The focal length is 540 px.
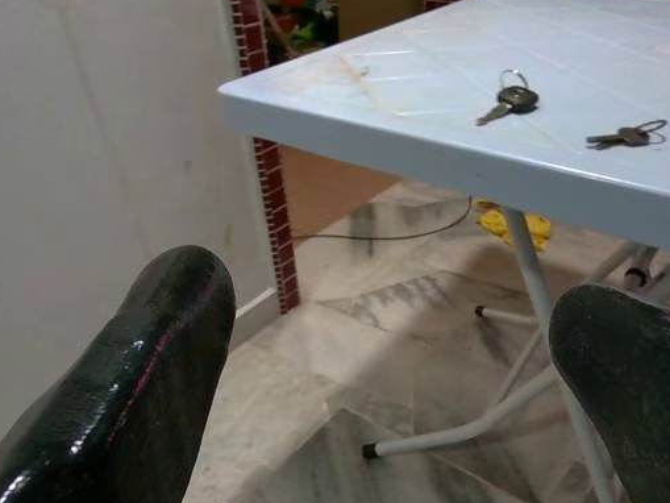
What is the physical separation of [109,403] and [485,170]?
1.305 feet

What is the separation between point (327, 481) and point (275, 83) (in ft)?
2.373

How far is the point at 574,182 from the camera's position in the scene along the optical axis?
37.9 cm

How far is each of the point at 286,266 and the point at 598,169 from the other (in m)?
1.003

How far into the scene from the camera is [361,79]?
0.597 m

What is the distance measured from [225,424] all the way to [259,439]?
0.086 m

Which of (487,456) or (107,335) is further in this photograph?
(487,456)

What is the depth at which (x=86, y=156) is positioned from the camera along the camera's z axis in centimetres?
92.1

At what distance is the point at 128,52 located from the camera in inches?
36.35

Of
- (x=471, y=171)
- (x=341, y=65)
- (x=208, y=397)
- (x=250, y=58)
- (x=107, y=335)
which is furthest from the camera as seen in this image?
(x=250, y=58)

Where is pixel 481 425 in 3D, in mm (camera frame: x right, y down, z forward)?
(249, 296, 892)

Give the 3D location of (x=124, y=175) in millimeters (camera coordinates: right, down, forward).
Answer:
(-371, -134, 975)

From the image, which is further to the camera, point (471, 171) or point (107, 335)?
point (471, 171)

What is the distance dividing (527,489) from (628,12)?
2.727 ft

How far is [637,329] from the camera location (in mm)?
79

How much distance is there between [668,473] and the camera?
0.070m

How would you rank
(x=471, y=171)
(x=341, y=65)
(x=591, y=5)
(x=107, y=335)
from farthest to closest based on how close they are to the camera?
(x=591, y=5)
(x=341, y=65)
(x=471, y=171)
(x=107, y=335)

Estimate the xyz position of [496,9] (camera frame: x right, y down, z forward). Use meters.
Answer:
(0.274, -0.408, 0.897)

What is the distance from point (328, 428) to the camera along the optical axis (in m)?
1.080

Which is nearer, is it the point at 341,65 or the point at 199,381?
the point at 199,381

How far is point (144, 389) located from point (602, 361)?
7.1cm

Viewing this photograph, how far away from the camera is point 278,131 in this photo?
1.825ft

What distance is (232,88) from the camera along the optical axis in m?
0.597
